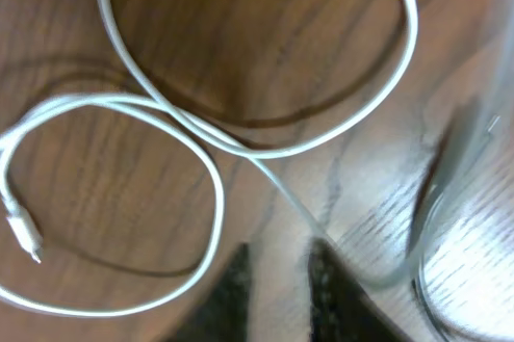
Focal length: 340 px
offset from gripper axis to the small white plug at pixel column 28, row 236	left: 4.5in, down: 1.2in
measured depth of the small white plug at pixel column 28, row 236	6.2in
